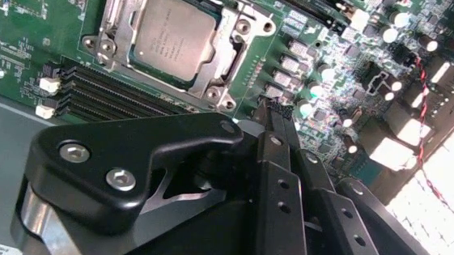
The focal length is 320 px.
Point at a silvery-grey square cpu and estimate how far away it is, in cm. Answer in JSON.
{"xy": [172, 36], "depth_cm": 18.4}
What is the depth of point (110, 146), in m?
0.079
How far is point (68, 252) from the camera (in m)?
0.067
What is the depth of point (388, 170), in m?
0.216
